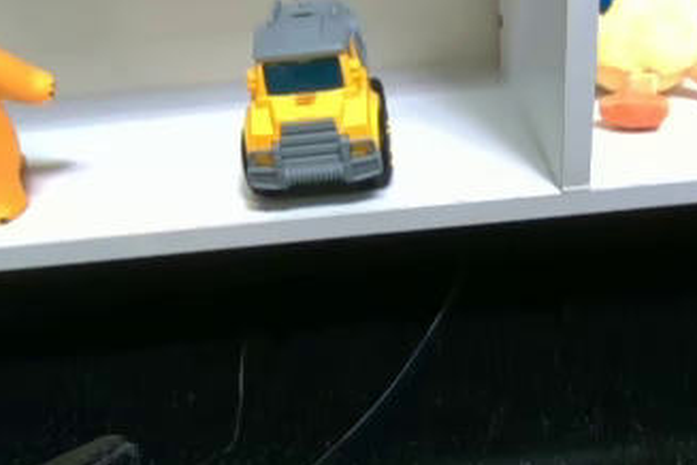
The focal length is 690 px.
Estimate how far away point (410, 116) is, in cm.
38.4
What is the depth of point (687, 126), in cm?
34.2
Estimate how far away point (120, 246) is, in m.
0.293
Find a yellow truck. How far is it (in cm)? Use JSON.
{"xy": [312, 99], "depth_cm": 28.1}
